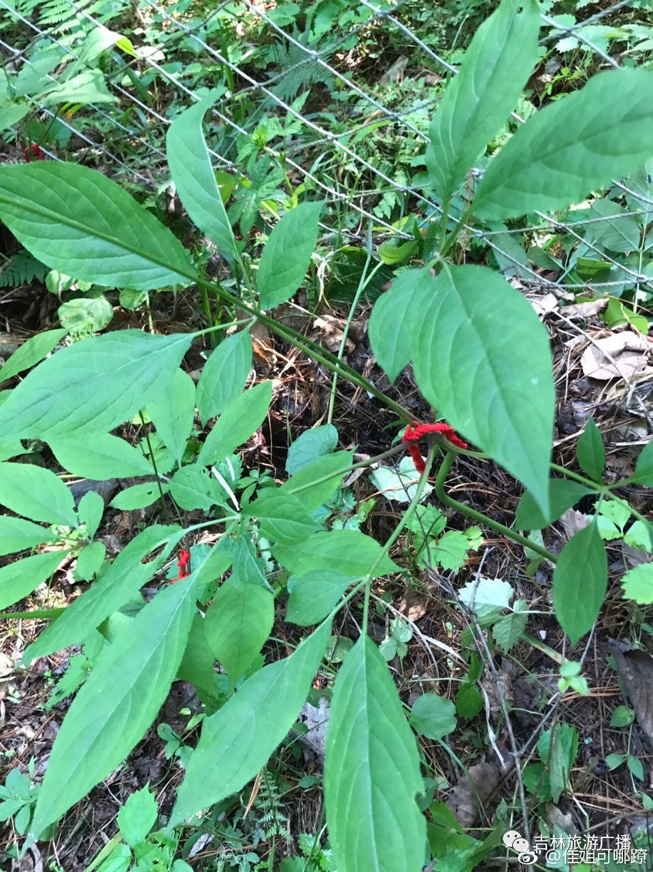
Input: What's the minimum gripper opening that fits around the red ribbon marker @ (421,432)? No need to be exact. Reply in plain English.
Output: I'd put it at 3 centimeters.
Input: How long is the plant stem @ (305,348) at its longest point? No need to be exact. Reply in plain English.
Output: About 13 centimeters, I think.
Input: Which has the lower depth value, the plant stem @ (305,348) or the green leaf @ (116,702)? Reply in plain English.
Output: The nearer one is the green leaf.
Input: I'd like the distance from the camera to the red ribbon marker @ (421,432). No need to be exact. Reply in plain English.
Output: Depth: 38 centimeters.
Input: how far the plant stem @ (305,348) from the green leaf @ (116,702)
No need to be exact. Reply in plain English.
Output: Somewhere around 18 centimeters.
